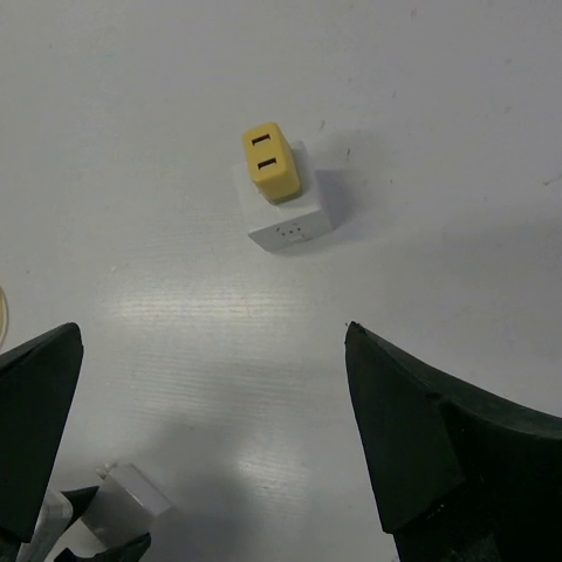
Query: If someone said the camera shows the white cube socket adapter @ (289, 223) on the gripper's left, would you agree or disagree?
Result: disagree
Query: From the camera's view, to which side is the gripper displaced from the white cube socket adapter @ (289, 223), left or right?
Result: left
